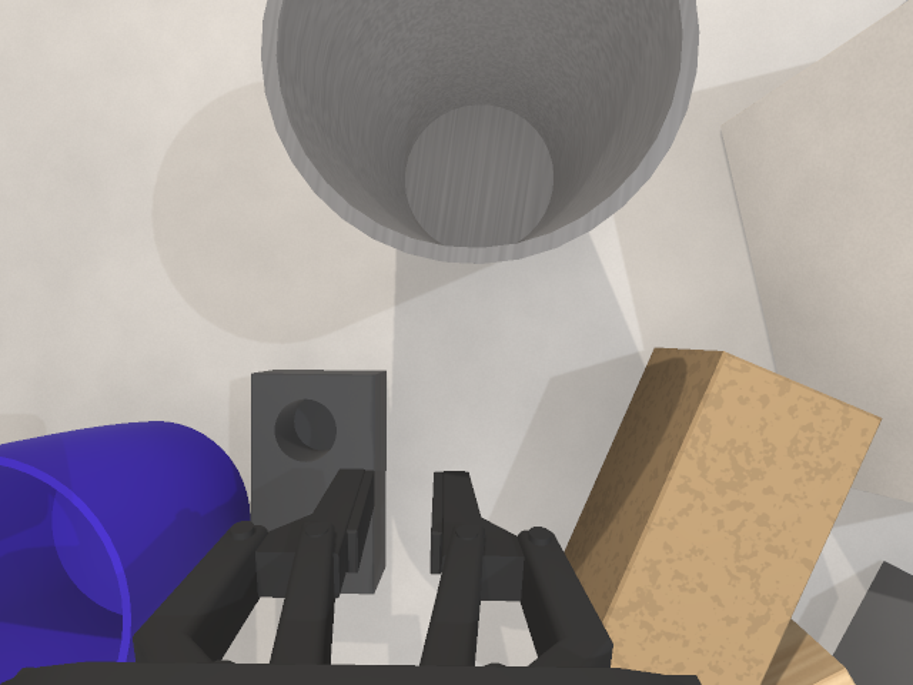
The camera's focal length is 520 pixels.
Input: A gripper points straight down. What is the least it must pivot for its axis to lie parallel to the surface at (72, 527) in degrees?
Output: 90 degrees
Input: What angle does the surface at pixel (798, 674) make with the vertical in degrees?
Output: 0 degrees
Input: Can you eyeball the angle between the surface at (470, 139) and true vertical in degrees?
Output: 90 degrees
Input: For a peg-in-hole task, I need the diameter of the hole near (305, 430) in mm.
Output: 20 mm
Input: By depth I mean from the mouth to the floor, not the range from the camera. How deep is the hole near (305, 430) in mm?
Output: 17 mm
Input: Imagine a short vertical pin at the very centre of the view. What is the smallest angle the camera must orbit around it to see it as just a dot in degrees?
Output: 3 degrees
